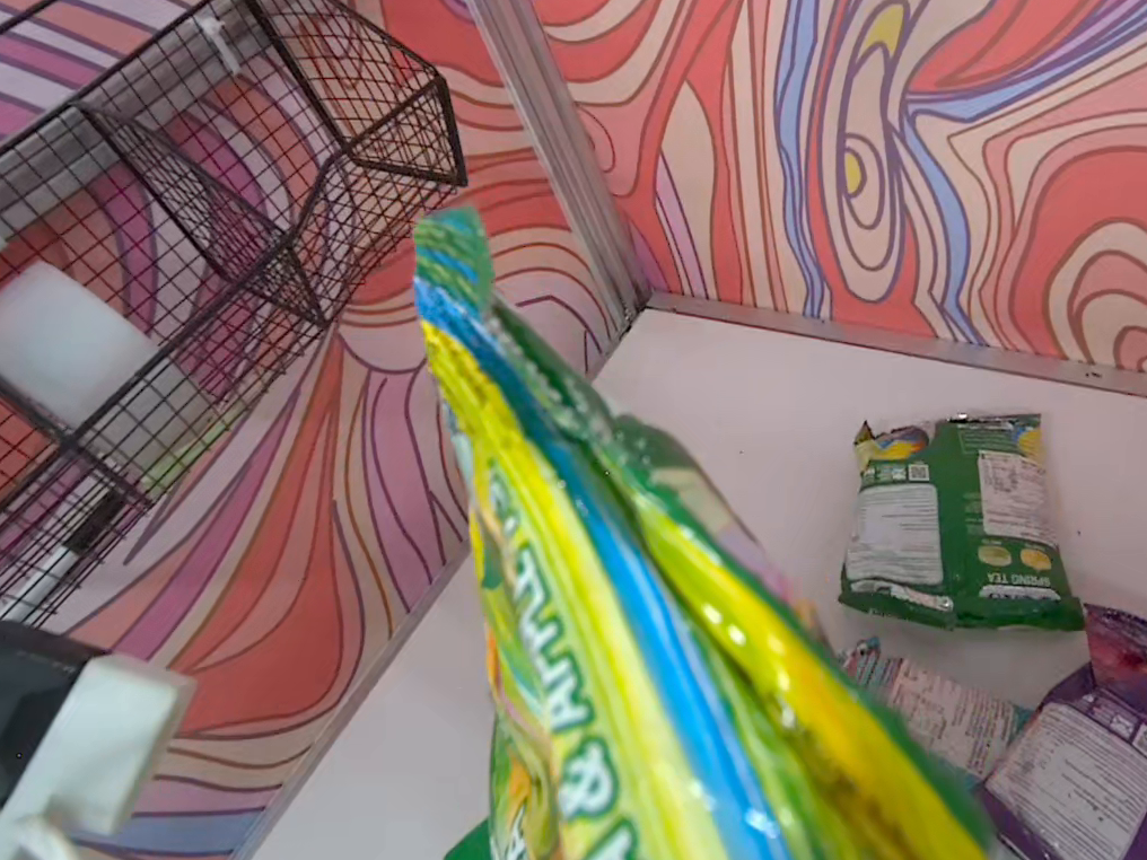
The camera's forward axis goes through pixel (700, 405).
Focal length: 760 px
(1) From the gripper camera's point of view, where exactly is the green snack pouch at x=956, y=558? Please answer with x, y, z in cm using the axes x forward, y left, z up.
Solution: (46.4, -17.2, -8.8)
